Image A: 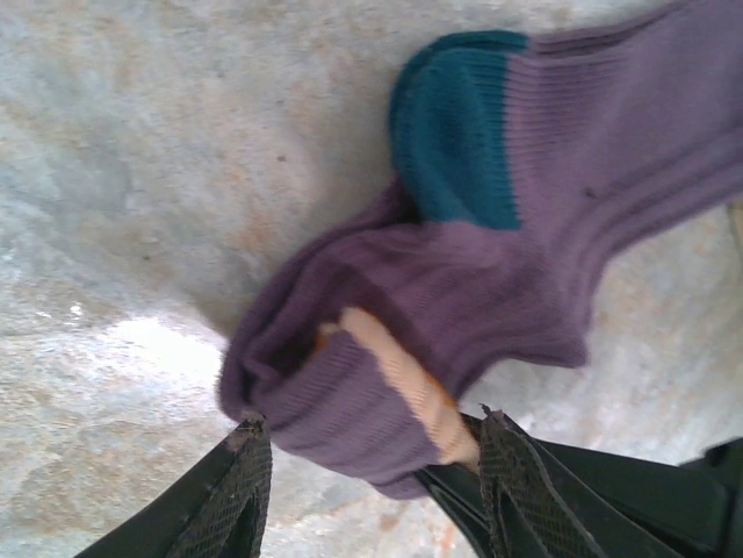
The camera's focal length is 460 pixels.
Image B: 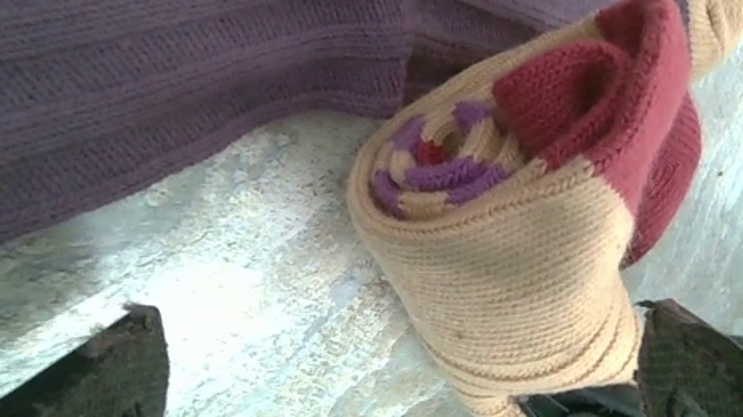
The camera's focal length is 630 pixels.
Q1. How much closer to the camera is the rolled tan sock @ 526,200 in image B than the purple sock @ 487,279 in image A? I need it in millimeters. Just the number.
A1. 31

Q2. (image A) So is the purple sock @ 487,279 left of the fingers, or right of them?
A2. right

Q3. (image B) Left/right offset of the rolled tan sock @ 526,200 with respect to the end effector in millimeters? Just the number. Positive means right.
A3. 20

